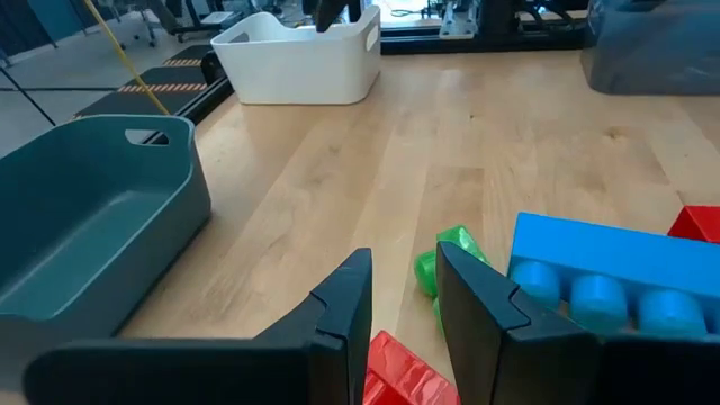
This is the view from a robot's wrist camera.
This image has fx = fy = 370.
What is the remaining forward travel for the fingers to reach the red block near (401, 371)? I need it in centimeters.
About 3.1 centimeters.
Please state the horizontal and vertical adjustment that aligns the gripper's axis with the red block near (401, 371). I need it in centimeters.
The in-plane displacement from the gripper axis to the red block near (401, 371) amounts to 0.7 centimeters right and 7.0 centimeters down.
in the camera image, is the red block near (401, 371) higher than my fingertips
No.
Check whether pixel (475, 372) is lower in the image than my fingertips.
Yes.
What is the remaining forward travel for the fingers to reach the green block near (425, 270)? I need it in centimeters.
About 9.4 centimeters.
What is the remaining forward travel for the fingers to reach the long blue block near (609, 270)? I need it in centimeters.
About 7.3 centimeters.
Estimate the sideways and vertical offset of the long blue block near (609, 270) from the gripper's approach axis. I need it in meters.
The gripper should go 0.120 meters right and 0.042 meters down.
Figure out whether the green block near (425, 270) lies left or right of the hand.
My answer: right.
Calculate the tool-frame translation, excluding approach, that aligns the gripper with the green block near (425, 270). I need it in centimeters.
Aligning the claw with the green block near (425, 270) in the tool frame takes 2.7 centimeters right and 5.4 centimeters down.
